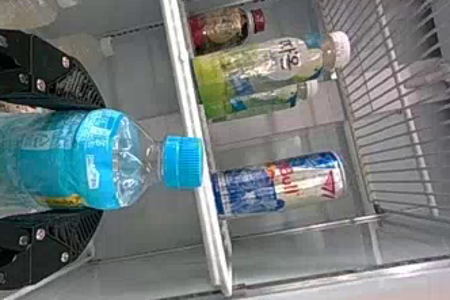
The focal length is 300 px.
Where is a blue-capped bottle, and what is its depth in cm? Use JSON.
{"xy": [68, 159], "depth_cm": 15.5}
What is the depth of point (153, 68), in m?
0.643
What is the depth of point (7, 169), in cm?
16.2
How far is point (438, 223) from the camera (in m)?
0.401
